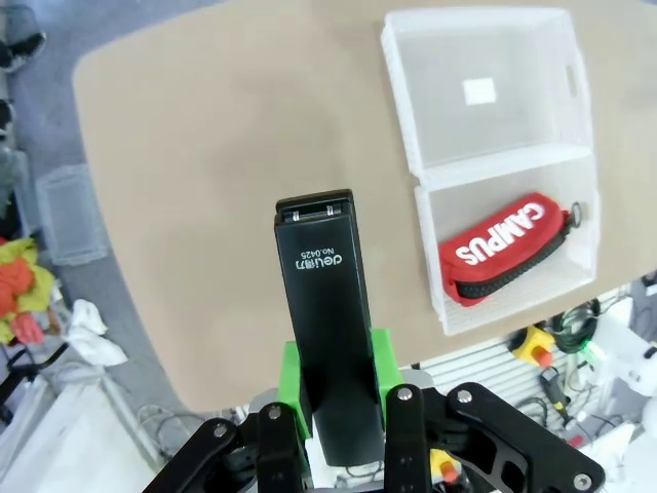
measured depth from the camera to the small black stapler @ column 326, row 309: 12.6 cm
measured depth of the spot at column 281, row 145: 46.9 cm
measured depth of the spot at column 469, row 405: 9.5 cm
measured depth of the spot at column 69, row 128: 115.9 cm
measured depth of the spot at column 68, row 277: 137.1 cm
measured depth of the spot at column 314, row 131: 46.8 cm
